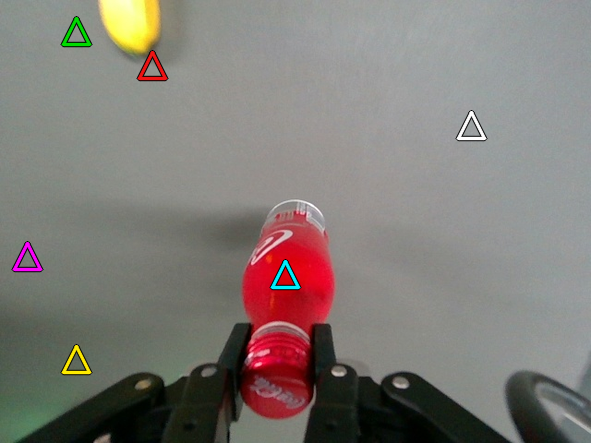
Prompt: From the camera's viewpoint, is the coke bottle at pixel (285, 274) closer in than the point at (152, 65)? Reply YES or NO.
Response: YES

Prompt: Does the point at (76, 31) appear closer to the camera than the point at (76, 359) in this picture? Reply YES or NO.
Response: YES

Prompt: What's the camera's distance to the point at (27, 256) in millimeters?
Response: 441

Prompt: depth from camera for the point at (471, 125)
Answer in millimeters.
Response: 404

